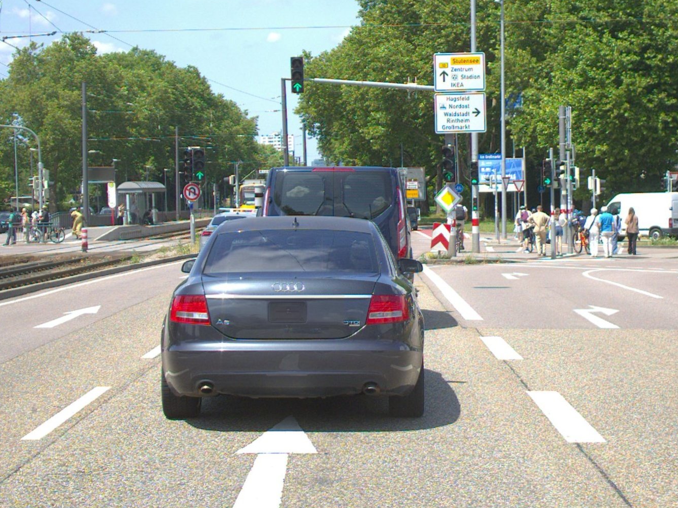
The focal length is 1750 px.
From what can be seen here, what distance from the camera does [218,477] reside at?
9.82 m

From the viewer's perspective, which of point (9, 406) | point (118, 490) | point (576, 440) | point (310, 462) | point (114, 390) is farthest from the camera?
point (114, 390)

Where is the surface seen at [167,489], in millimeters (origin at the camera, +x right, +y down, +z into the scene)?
(-927, 1269, 9491)

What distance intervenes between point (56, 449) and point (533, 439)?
10.0ft

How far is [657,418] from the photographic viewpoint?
1258 centimetres

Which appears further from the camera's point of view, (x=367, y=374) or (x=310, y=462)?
(x=367, y=374)

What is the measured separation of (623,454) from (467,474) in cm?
134

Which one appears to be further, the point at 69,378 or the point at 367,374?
the point at 69,378

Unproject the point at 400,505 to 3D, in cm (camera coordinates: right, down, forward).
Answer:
(32, 128, 893)

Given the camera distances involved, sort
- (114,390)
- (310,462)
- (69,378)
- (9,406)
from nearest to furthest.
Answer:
(310,462)
(9,406)
(114,390)
(69,378)

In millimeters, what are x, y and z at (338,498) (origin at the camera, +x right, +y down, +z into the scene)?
(-2, 1265, 9094)

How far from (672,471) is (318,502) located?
7.54 feet

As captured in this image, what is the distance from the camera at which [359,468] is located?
10.2 m

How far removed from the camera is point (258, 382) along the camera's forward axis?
11443 millimetres

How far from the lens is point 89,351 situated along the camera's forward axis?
18.2 metres

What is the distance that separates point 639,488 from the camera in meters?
9.49

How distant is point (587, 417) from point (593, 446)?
4.72ft

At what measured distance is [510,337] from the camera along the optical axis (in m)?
19.9

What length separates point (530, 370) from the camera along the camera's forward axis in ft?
52.4

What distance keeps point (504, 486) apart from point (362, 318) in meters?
2.23

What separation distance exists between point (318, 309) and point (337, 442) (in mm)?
872

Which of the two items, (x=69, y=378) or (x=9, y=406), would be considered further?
(x=69, y=378)

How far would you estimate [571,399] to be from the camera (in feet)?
44.8
